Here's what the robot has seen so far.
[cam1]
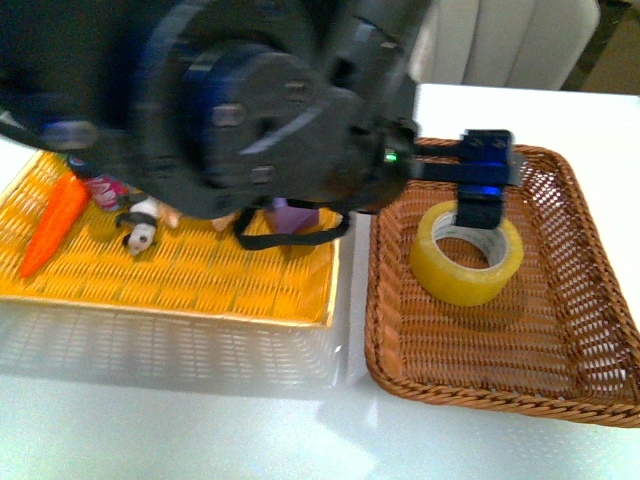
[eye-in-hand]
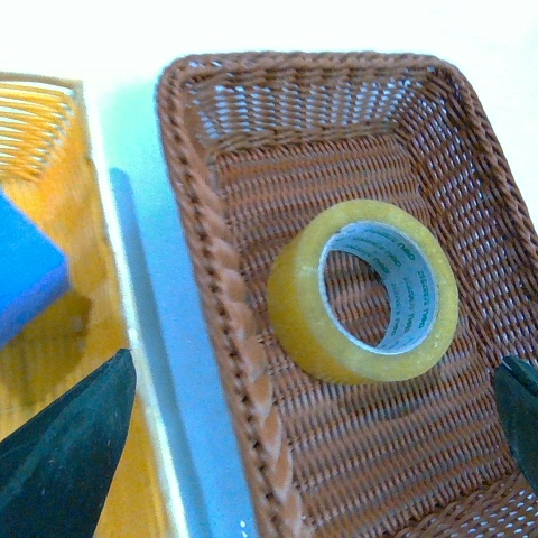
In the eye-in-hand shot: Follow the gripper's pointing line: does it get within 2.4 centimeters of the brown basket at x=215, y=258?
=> Nope
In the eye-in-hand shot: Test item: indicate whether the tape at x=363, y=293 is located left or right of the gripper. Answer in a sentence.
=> The tape at x=363, y=293 lies to the gripper's right.
